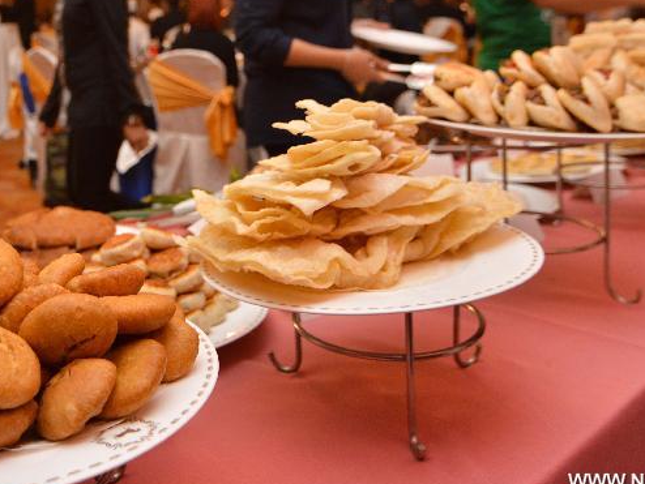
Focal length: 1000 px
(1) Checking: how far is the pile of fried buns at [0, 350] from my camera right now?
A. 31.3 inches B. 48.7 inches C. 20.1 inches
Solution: A
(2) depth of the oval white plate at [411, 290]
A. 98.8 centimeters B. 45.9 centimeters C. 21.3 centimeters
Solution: A
